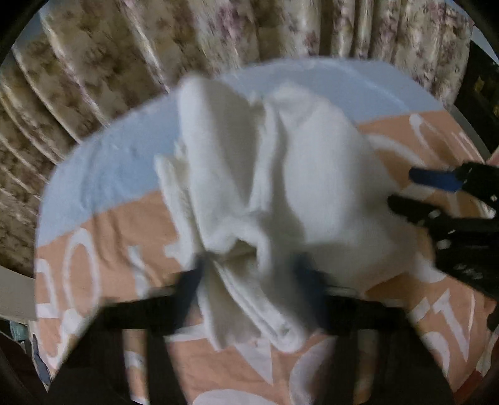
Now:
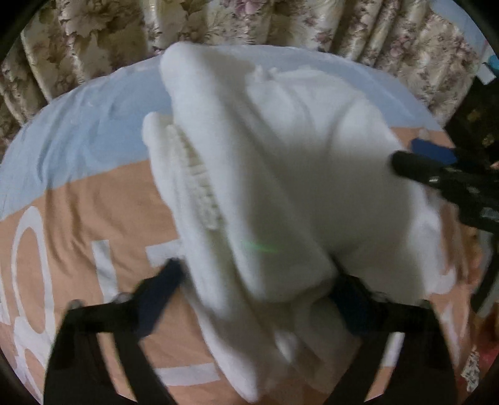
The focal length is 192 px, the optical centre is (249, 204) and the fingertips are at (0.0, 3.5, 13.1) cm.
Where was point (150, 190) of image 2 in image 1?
[165, 209]
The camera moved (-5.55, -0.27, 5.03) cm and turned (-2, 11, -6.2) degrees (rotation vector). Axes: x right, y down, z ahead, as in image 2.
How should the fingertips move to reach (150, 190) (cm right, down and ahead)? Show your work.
In image 1: (165, 209)
Lens distortion: large, but it has little effect on this depth
Without the rotation = (165, 209) rotated by (2, -11, 6.2) degrees = (117, 190)
Shift in x = 117 - 150 = -33 px
Pixels from centre = 117 - 249 = -132 px
Depth = (focal length · move right - pixels from centre · move ahead) / shift = (192 · (-5.55) - (-132) · 5.03) / (-33) = (-1065.6 - (-663.96)) / (-33) = -401.64 / (-33) = 12.2 cm
Right of the camera ≈ -6.9 cm
Down from the camera ≈ -1.0 cm
Offset = (right, down, depth) - fingertips = (-6.9, -1.0, 12.2) - (0.0, 3.5, 13.1) = (-6.9, -4.5, -0.9) cm
If I closed now, would that point be between the fingertips? no
